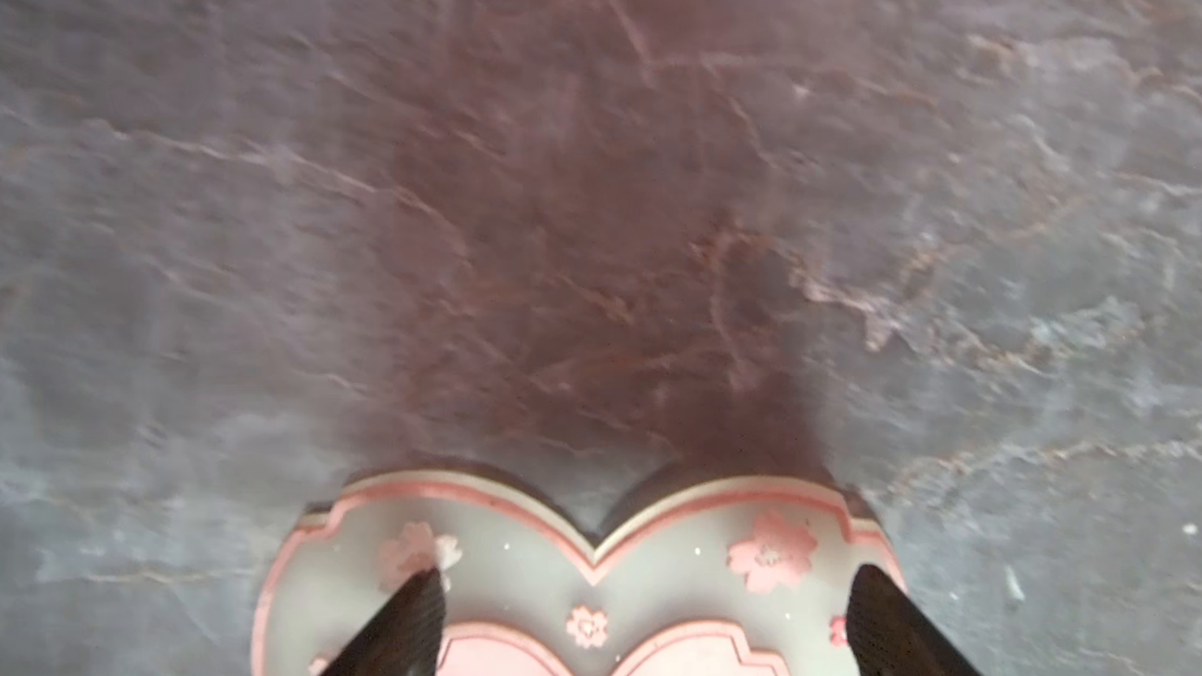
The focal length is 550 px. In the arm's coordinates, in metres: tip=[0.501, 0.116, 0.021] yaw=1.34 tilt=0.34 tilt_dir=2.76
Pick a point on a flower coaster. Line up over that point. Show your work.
Flower coaster: at (649, 654)
Where the gripper would land: (640, 582)
Offset right in the picture: about 0.001 m
Offset up in the picture: about -0.014 m
Picture right, in the arm's axes = (cos(yaw), sin(yaw)) = (cos(1.34), sin(1.34)) = (0.229, 0.973)
Picture up, in the arm's axes = (-sin(yaw), cos(yaw)) = (-0.973, 0.229)
Move = offset right * picture right + offset up * picture up = 0.001 * (0.229, 0.973) + (-0.014) * (-0.973, 0.229) = (0.014, -0.002) m
New position = tip + move = (0.501, 0.116) + (0.014, -0.002) = (0.515, 0.114) m
Length of the move = sqrt(0.014^2 + (-0.002)^2) = 0.014 m
Lined up before the move (within 0.02 m)? 0.014 < 0.02, so yes
